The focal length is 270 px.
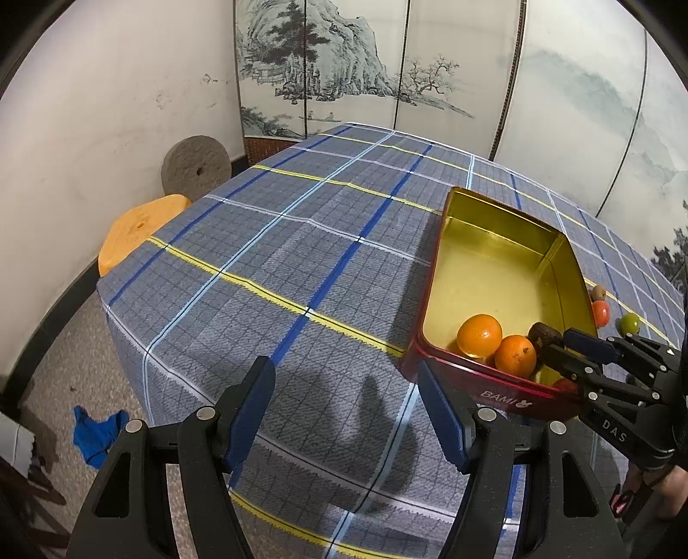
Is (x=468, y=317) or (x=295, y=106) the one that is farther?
(x=295, y=106)

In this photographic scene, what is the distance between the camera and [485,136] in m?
0.74

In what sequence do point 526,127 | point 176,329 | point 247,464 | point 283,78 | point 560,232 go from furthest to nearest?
point 283,78 → point 526,127 → point 560,232 → point 176,329 → point 247,464

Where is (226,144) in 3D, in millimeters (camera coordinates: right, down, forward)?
(-755, -939, 1385)

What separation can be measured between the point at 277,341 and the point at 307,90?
1.37m

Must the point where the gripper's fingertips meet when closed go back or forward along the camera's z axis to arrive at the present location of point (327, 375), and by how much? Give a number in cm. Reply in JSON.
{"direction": "forward", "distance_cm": 5.5}

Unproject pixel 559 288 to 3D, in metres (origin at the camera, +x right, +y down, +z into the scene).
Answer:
(0.263, -0.003, 0.244)

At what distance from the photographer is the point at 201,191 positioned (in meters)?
1.30

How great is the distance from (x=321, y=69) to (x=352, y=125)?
74.1cm

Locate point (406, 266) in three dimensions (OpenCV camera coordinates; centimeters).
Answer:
(6.3, -2.5, 26.2)

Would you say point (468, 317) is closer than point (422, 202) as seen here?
Yes

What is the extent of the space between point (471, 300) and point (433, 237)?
0.10 m

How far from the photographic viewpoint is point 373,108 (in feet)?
3.31

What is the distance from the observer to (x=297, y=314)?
219 millimetres

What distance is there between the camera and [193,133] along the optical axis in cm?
114.9

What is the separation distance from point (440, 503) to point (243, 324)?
0.20 meters

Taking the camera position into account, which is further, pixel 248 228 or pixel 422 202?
pixel 422 202

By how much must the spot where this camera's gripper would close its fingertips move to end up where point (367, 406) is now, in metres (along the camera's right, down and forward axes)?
(0.016, 0.046, 0.040)

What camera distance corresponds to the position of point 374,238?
0.943 feet

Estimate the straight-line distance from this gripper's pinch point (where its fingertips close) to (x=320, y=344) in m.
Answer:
0.07

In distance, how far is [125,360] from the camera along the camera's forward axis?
187 millimetres

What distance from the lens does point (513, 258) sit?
0.28m

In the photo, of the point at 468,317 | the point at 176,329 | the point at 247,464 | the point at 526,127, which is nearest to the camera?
the point at 247,464

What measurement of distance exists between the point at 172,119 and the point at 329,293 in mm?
1511

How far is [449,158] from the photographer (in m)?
0.49

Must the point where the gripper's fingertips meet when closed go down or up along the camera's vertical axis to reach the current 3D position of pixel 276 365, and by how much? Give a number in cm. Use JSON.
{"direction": "down", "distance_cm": 2.1}

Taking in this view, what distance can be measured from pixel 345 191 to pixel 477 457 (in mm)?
351
